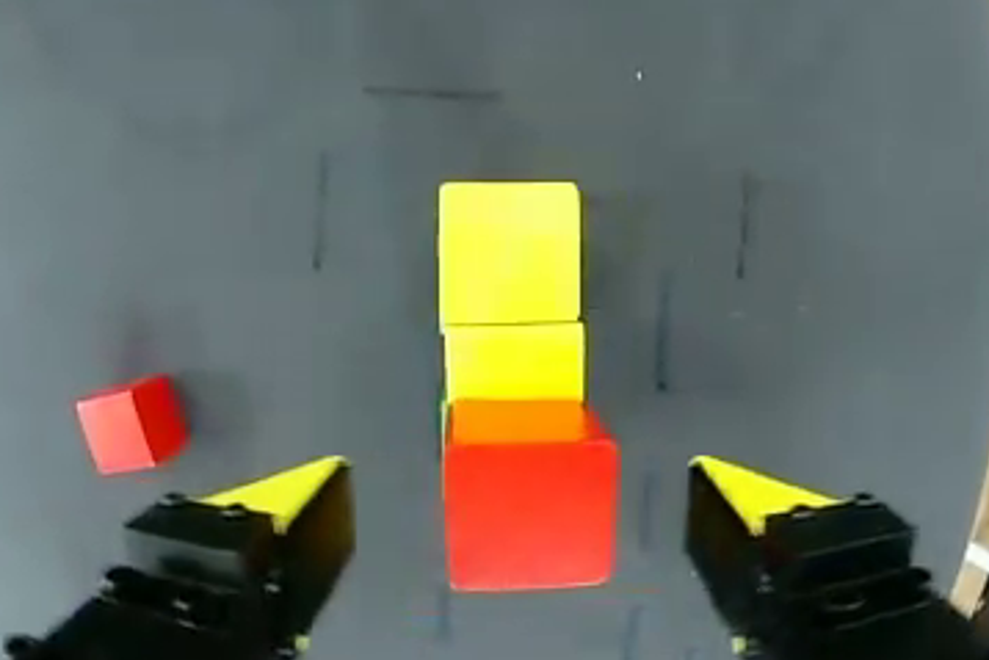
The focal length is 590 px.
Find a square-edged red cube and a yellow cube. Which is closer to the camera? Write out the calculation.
Square-edged red cube: pixel (131, 423), depth ≈ 16.6 cm
Yellow cube: pixel (506, 236), depth ≈ 12.4 cm
Depths: 12.4 < 16.6
Closer to the camera: yellow cube
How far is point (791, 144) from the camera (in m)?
0.22
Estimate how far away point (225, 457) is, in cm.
19.9
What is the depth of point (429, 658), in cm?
20.9
